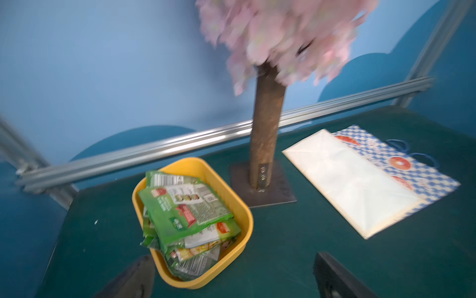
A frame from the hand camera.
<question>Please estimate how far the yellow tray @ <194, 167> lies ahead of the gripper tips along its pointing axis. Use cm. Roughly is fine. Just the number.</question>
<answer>26</answer>
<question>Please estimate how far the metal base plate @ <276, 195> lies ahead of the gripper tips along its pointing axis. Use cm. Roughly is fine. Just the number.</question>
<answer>24</answer>
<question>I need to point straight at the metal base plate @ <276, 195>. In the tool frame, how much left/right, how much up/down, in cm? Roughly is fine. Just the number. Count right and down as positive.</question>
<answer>(9, 15)</answer>
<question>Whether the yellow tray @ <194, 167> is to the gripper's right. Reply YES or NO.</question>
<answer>NO</answer>
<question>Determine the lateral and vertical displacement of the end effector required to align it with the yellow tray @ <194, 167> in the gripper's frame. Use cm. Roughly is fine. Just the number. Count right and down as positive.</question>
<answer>(-9, 10)</answer>
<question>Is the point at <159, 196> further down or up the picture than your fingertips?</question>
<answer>up</answer>
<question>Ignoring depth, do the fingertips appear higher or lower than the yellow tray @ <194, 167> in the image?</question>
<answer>lower</answer>
